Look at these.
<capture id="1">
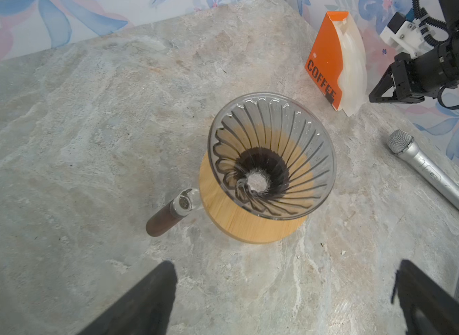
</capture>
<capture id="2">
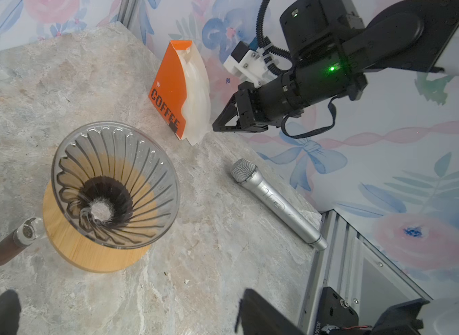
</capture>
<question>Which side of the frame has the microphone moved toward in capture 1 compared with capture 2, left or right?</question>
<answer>right</answer>
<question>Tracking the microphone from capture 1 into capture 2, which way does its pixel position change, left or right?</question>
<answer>left</answer>
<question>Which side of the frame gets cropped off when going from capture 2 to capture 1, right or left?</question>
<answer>right</answer>
